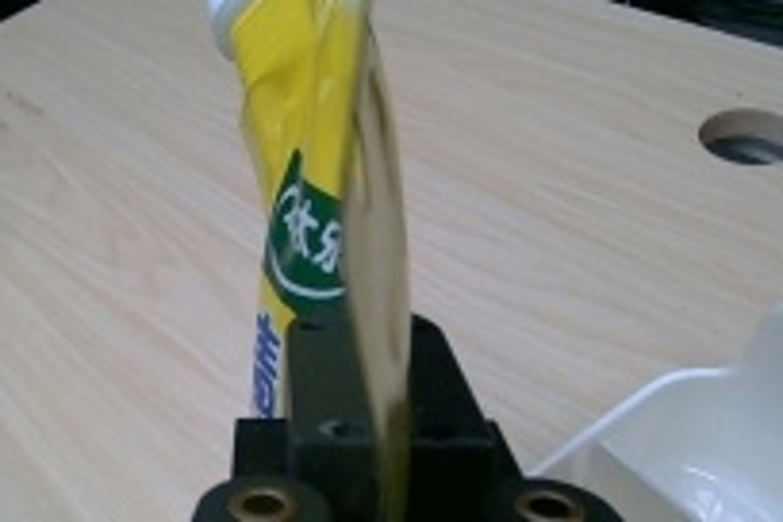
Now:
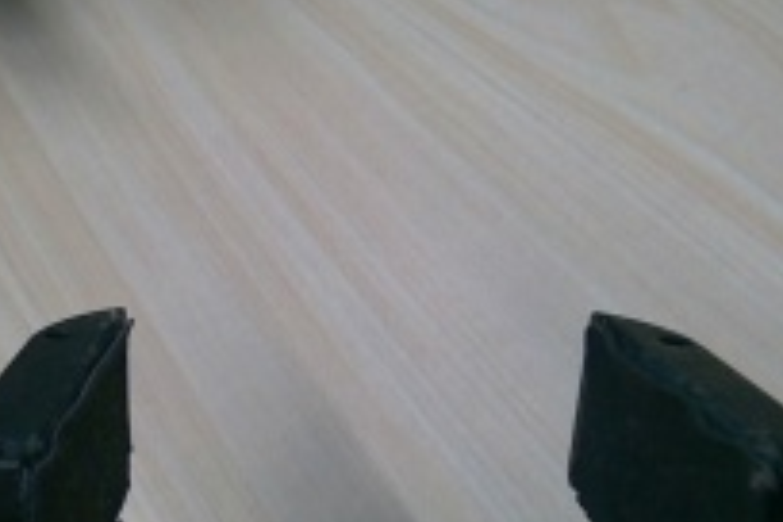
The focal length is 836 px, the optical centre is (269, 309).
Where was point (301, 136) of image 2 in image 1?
[5, 341]
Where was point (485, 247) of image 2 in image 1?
[78, 381]
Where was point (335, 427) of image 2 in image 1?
[7, 466]
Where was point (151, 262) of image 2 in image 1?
out of view
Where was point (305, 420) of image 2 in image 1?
out of view
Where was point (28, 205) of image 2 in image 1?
out of view
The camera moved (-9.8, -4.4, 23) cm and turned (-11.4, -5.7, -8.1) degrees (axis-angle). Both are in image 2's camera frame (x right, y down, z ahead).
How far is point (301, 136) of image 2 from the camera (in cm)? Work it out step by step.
In image 1: (5, 341)
Lens distortion: small
Without the rotation = (5, 341) rotated by (11.4, 5.7, 8.1) degrees = (100, 144)
Shift in x = 100 - 301 = -201 px
Pixels from centre = 100 - 269 = -169 px
Depth = (focal length * move right - pixels from centre * move ahead) / shift = (836 * (-9.8) - (-169) * 23) / (-201) = (-8192.8 - (-3887)) / (-201) = -4305.8 / (-201) = 21.4 cm
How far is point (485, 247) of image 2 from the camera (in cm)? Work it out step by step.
In image 1: (78, 381)
Lens distortion: small
Without the rotation = (78, 381) rotated by (11.4, 5.7, 8.1) degrees = (167, 193)
Shift in x = 167 - 485 = -318 px
Pixels from centre = 167 - 269 = -102 px
Depth = (focal length * move right - pixels from centre * move ahead) / shift = (836 * (-9.8) - (-102) * 23) / (-318) = (-8192.8 - (-2346)) / (-318) = -5846.8 / (-318) = 18.4 cm
